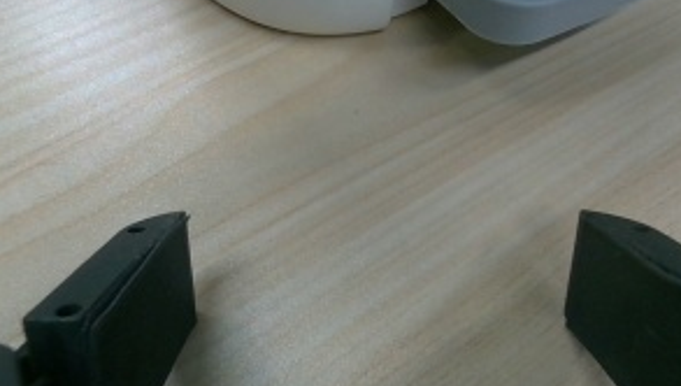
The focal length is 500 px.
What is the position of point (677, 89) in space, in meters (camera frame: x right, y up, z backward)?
(0.099, 0.031, -0.148)

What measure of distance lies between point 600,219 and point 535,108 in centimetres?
6.4

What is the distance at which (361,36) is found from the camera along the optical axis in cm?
15.6

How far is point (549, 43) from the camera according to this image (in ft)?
0.515

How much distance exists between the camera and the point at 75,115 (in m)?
0.138

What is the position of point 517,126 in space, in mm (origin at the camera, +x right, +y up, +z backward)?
(49, 18, -141)

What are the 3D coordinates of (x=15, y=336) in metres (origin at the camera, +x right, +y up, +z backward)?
(-0.070, -0.031, -0.107)

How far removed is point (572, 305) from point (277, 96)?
9.2 centimetres

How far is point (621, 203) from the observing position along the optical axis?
0.425 feet

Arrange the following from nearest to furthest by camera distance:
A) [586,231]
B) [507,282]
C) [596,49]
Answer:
1. [586,231]
2. [507,282]
3. [596,49]

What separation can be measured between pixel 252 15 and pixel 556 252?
0.360ft

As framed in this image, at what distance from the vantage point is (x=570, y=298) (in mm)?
107

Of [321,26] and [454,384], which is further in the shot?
[321,26]

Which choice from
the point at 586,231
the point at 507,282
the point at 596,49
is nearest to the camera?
the point at 586,231

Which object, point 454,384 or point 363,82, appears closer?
point 454,384

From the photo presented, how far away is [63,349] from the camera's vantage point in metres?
0.061

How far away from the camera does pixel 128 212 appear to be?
0.124m

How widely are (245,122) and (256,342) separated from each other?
60 mm

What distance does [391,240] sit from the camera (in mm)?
122

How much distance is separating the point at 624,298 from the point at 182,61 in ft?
0.420

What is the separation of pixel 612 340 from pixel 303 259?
6.6cm

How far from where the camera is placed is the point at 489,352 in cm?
10.9
